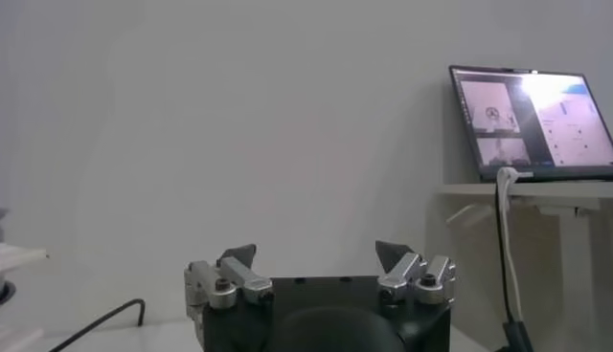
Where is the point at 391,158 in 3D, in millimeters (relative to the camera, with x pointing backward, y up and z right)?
(-651, 48, 170)

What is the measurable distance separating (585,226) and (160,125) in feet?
2.317

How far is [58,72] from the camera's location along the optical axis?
20.23 inches

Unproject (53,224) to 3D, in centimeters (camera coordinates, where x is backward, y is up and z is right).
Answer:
(-51.2, -7.0, -41.9)

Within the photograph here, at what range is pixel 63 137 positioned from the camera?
0.515 meters

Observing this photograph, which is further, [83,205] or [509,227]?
[83,205]

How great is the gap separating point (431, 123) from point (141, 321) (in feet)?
2.211

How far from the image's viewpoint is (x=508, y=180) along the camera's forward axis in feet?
1.476

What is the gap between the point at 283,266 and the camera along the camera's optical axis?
596 mm

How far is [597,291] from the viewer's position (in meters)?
0.472

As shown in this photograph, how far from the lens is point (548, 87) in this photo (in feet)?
2.252

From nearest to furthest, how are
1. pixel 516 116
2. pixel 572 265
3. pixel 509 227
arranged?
pixel 509 227
pixel 572 265
pixel 516 116

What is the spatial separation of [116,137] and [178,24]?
0.750 feet

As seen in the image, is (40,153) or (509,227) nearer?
(509,227)

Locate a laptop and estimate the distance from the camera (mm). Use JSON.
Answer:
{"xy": [532, 119], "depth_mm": 646}

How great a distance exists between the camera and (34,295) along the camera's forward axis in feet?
1.658

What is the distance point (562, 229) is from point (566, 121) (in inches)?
11.30

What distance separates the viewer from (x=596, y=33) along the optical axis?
2.614 feet
